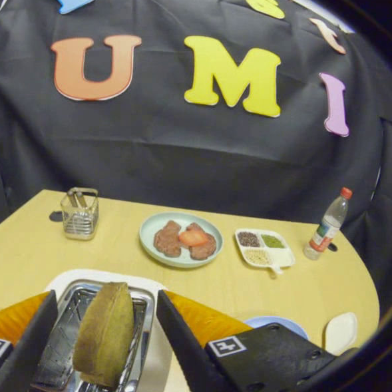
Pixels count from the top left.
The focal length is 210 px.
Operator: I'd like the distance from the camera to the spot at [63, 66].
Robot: 514 millimetres
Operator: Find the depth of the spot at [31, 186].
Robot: 649 millimetres
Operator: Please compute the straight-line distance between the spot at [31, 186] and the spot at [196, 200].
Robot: 645 millimetres
